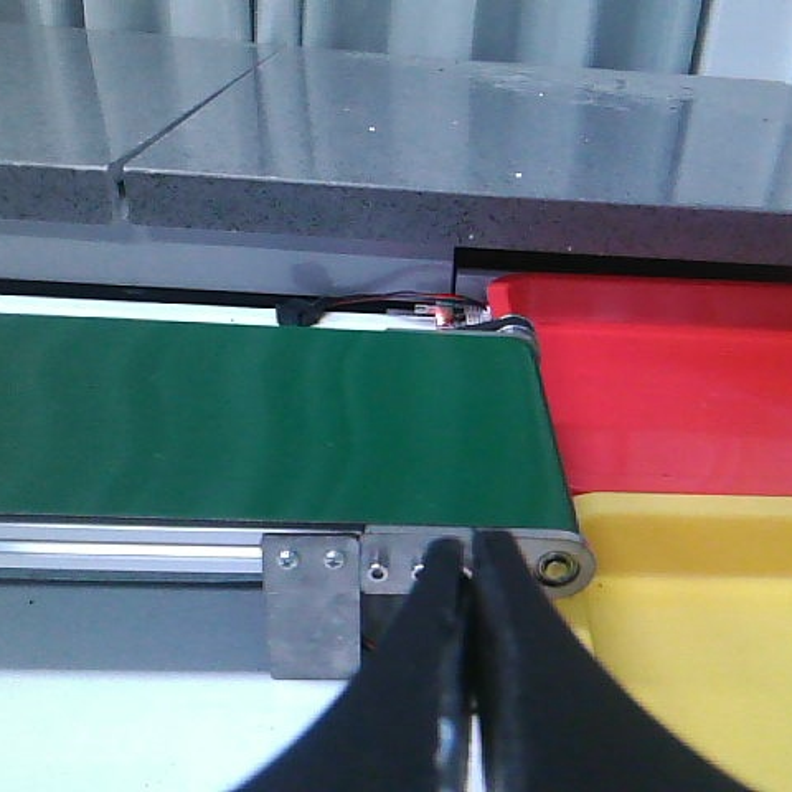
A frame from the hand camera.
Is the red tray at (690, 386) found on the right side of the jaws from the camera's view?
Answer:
yes
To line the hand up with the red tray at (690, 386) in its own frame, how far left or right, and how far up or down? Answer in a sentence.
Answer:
Move the gripper 147mm to the right and 120mm down.
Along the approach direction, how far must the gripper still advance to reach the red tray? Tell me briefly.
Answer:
393mm along the approach axis.
